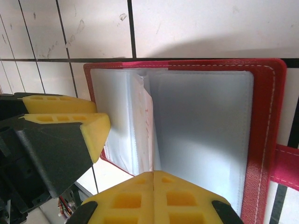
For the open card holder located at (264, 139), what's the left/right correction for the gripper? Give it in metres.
Roughly 0.052 metres right for the open card holder located at (264, 139).
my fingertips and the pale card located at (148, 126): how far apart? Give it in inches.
The fingertips are 1.8 inches from the pale card located at (148, 126).
